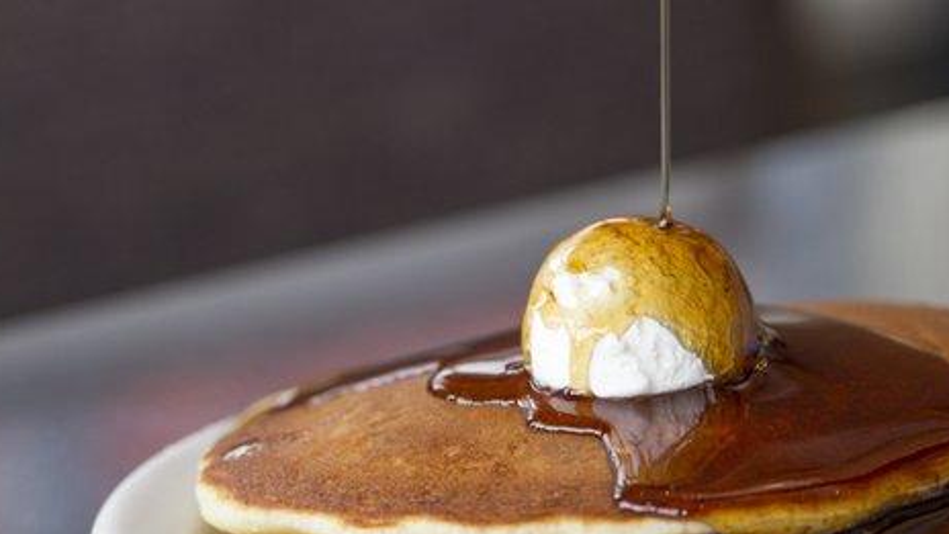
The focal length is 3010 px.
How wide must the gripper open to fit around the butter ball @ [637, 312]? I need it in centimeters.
3.8 cm
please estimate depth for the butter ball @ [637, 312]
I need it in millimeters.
495 mm
